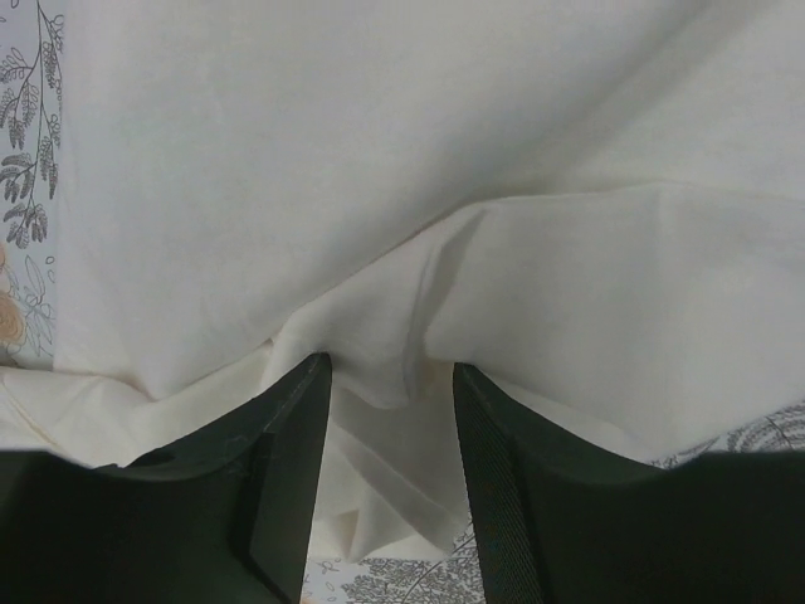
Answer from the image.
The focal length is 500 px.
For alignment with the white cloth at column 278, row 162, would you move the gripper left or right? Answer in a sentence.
In the photo, the white cloth is found to the left of the gripper.
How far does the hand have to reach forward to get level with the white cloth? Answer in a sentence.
The approach-axis offset between the TCP and the white cloth is 2.3 cm.
